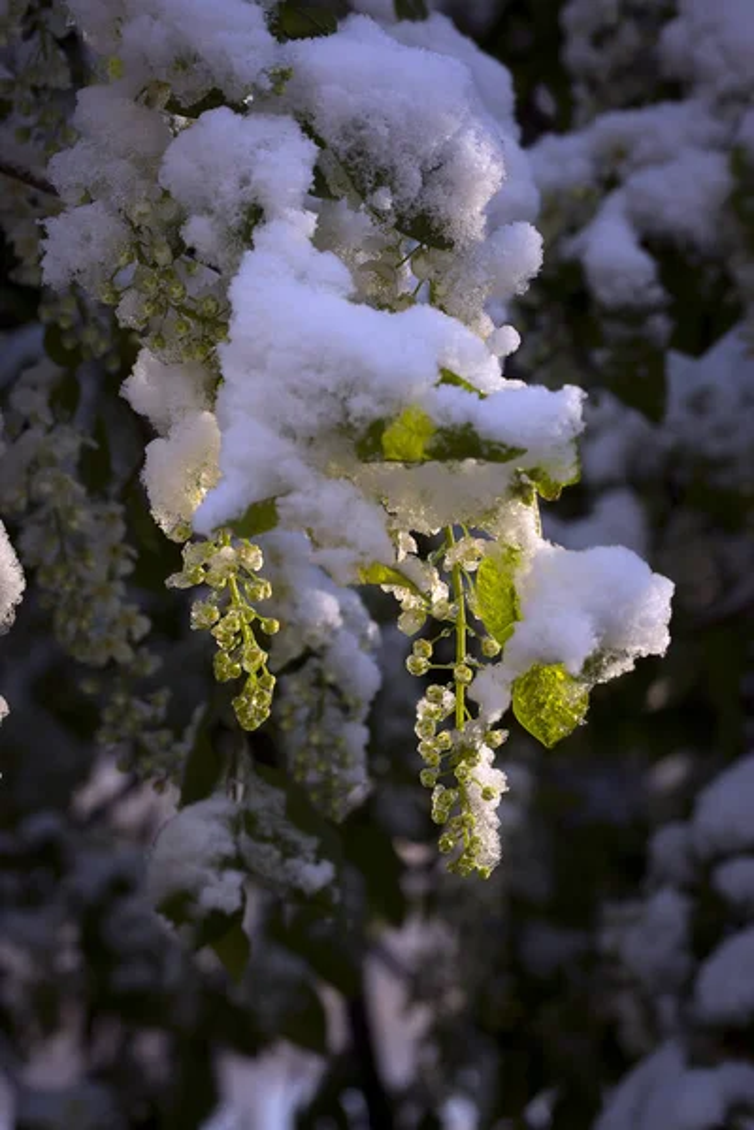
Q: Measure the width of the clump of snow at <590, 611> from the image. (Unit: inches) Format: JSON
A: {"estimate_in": 1.9}
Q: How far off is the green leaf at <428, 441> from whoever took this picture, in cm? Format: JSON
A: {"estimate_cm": 59.2}
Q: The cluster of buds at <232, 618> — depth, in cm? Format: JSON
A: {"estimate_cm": 67.1}
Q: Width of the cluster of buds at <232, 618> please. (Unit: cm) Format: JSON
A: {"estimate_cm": 2.6}
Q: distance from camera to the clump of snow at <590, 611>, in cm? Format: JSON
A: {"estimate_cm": 64.6}
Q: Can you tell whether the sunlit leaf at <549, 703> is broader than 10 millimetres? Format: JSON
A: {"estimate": true}
